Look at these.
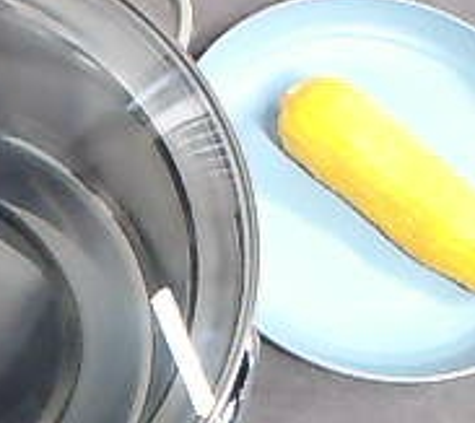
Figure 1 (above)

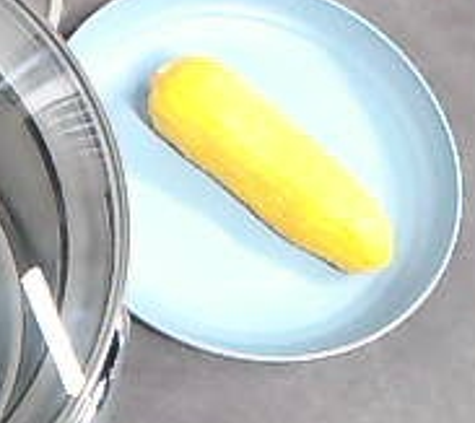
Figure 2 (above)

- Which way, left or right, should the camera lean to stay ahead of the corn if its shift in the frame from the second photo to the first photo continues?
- right
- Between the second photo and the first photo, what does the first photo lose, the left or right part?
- right
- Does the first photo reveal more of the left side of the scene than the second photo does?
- yes
